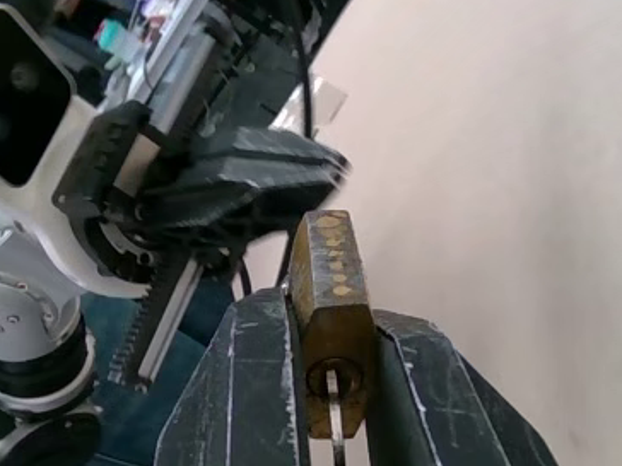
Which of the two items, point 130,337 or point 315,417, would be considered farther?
point 130,337

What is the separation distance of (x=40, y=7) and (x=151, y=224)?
2.86 inches

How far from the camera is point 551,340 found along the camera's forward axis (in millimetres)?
249

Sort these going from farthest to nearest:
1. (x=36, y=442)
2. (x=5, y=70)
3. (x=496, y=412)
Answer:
(x=36, y=442)
(x=5, y=70)
(x=496, y=412)

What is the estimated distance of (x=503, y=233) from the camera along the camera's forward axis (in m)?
0.300

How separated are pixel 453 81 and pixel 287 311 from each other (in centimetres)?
34.3

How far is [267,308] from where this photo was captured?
8.9 centimetres

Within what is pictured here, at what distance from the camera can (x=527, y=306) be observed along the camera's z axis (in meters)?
0.266

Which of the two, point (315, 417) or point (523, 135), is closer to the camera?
point (315, 417)

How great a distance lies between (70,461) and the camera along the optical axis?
1.206 ft

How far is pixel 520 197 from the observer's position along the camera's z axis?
0.997 feet

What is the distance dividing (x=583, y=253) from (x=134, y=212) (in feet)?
0.544

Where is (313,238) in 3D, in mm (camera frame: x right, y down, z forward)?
(0, 1, 104)

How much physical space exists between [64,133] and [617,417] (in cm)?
19.8

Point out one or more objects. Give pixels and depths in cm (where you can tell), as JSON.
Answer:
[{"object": "small brass padlock", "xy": [332, 309], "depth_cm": 8.7}, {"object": "thin silvery key", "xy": [340, 463]}]

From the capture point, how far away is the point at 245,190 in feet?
0.588

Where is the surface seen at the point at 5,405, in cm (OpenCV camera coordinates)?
(-16.4, 9.3, 34.9)

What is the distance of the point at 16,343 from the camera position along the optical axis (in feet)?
1.046
